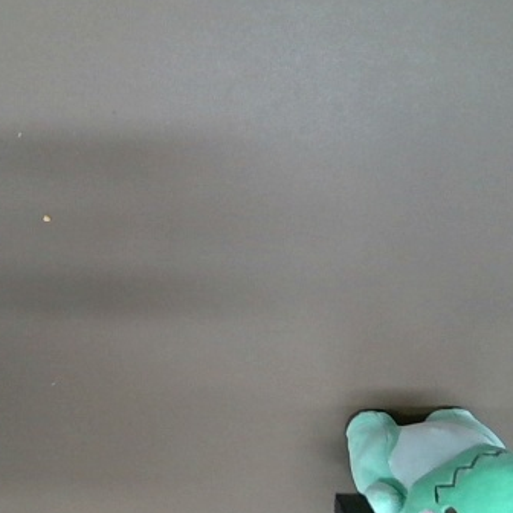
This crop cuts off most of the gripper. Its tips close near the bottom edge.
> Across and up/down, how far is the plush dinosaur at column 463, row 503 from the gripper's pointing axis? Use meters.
0.162 to the right, then 0.080 down
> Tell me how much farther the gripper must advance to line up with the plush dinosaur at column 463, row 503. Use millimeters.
161
